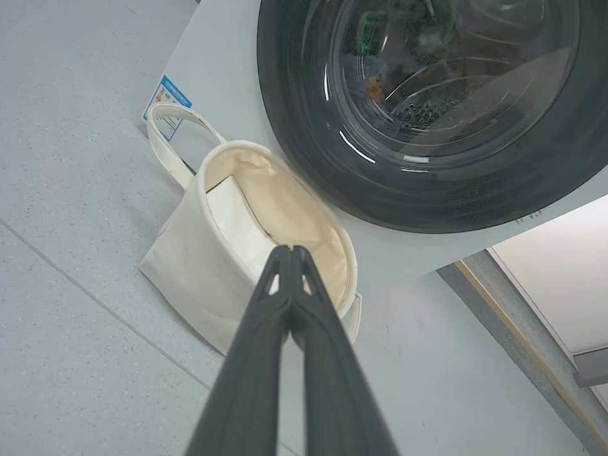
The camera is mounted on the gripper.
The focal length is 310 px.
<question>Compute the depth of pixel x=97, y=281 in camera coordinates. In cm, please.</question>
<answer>Roughly 45.7 centimeters from the viewpoint.</answer>
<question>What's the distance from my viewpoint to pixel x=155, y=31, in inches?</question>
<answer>Somewhere near 33.6 inches.</answer>
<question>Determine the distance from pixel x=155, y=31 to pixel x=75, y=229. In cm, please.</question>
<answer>Estimated: 68.5 centimeters.</answer>
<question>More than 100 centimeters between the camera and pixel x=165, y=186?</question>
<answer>no</answer>
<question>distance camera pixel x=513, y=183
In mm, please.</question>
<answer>433 millimeters from the camera.</answer>
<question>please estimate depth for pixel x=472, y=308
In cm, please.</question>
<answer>Estimated at 136.2 centimeters.</answer>
